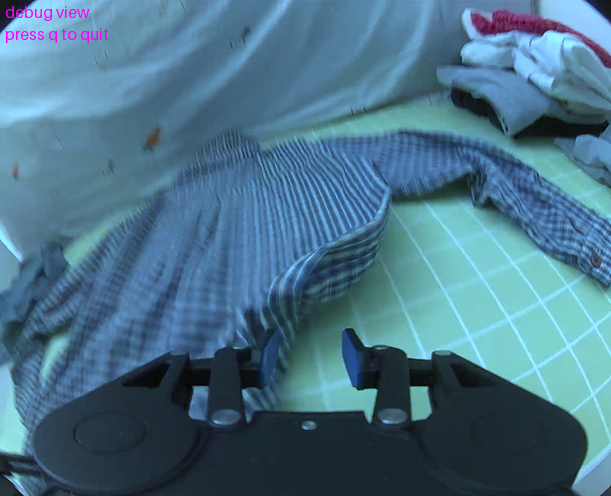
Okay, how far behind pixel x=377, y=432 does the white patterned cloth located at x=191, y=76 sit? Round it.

14 in.

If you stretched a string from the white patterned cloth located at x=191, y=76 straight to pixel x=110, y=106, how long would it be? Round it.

7 in.

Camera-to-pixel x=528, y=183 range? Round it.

9 in.

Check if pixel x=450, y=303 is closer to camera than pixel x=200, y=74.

Yes.

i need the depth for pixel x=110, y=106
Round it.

16 in.

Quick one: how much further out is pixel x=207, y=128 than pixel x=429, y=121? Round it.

3 in.

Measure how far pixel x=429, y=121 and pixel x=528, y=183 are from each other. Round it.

10 in.

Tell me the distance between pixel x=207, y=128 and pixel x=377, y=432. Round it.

23 in.

